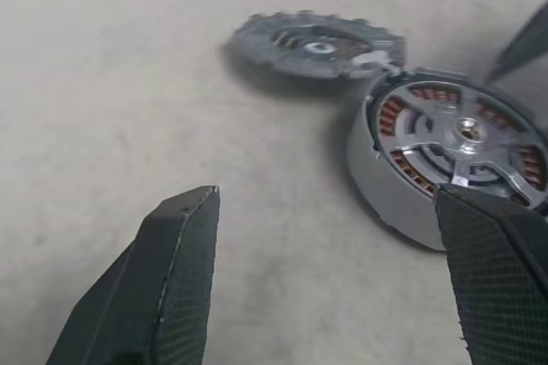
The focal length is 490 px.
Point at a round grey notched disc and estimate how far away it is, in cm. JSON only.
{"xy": [304, 44], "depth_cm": 24.0}
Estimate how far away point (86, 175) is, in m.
0.190
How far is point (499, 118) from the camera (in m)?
0.219
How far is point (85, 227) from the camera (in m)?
0.175
